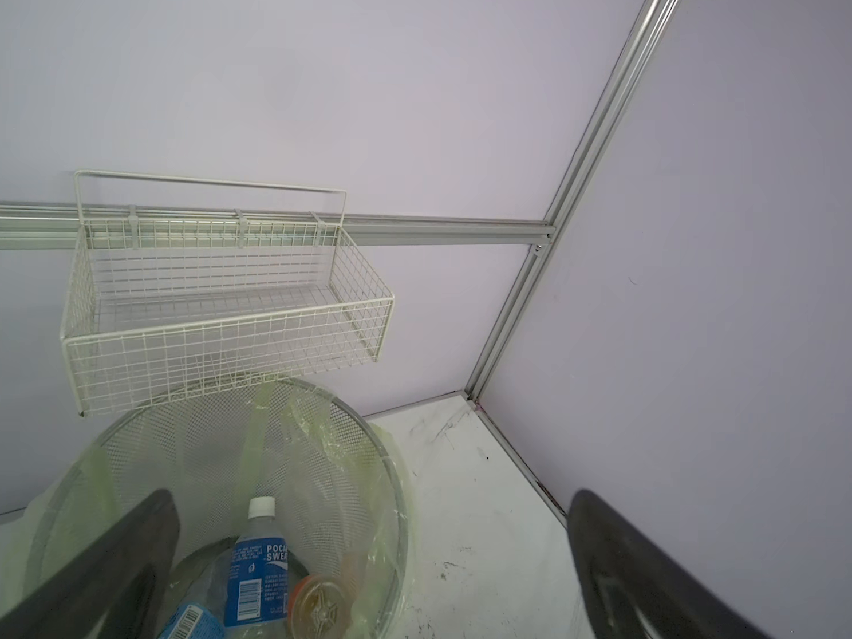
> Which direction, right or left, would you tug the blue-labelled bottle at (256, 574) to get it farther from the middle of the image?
left
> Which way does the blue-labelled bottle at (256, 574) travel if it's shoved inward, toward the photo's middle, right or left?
right
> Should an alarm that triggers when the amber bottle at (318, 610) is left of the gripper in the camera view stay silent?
no
